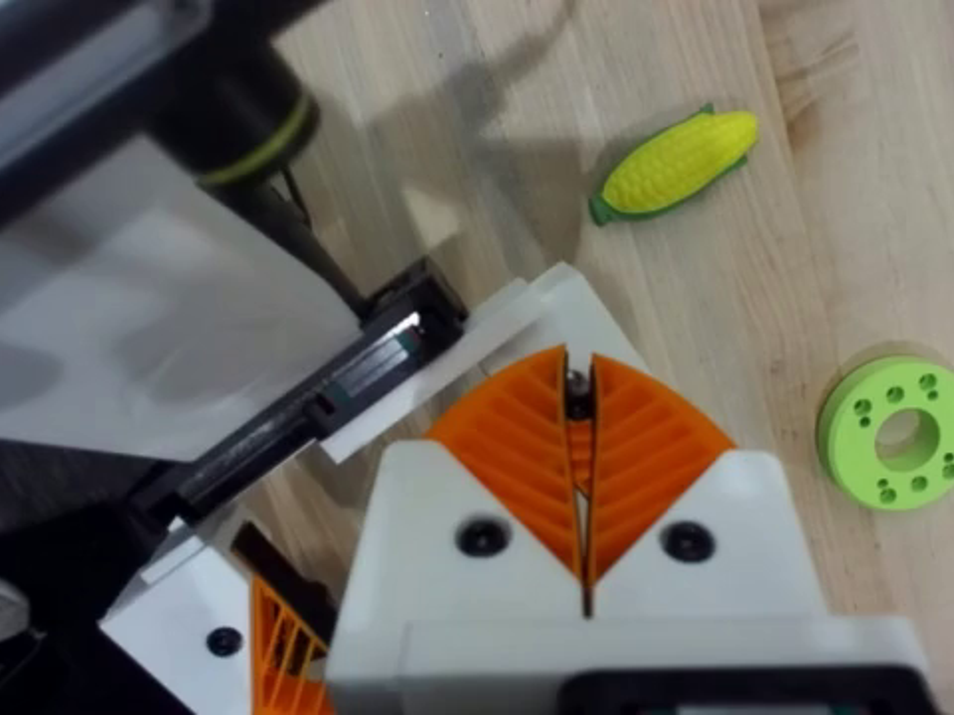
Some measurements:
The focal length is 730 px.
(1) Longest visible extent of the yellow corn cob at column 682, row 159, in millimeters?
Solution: 91 millimeters
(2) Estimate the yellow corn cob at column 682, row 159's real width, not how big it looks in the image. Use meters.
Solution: 0.033 meters
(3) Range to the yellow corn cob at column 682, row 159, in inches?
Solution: 13.7 inches
